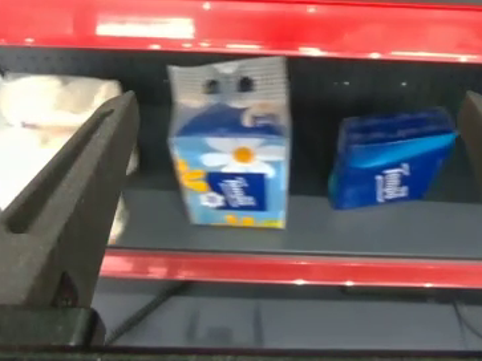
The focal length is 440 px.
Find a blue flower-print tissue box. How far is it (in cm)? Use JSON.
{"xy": [230, 130], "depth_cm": 49.7}
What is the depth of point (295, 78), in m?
0.75
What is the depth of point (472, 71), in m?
0.73
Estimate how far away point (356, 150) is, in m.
0.55
